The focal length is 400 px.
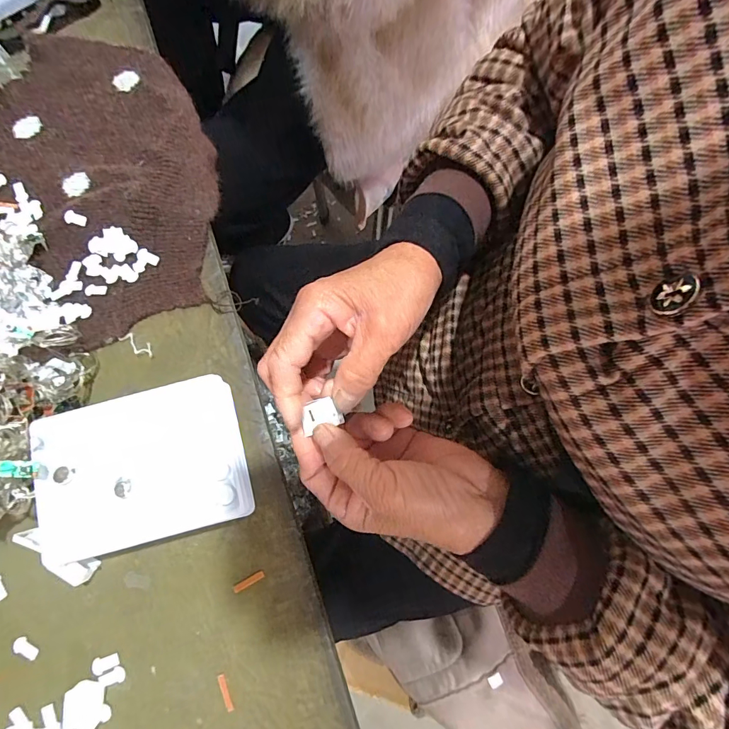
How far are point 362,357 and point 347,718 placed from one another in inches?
8.87

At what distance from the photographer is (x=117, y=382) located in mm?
286

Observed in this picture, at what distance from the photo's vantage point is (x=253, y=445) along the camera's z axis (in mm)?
276

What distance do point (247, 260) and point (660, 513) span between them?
0.497m

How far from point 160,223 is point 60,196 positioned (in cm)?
9.2

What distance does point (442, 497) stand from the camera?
0.224 m

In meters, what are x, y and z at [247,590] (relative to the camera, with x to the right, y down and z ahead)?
(-0.078, 0.152, 0.251)

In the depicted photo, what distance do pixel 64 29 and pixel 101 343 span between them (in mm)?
299

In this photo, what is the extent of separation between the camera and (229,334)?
0.298 m

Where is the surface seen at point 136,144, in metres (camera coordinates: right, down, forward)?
(-0.190, -0.179, 0.332)

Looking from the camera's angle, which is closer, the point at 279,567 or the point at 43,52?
the point at 279,567

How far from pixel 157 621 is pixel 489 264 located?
1.160 feet

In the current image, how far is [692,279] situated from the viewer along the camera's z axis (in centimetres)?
16.8

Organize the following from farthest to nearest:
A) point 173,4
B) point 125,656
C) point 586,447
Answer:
point 173,4, point 125,656, point 586,447

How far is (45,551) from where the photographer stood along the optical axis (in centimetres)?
23.2

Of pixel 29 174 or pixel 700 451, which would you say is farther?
pixel 29 174

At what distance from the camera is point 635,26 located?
0.187m

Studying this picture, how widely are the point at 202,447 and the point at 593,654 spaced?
0.828 feet

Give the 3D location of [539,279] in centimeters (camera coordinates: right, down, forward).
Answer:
(8.4, -4.0, 20.6)

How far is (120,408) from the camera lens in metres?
0.252

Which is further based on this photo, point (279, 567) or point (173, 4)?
point (173, 4)

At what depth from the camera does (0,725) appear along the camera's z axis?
0.225 m

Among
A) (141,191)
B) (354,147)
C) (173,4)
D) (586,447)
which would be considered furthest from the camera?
(173,4)
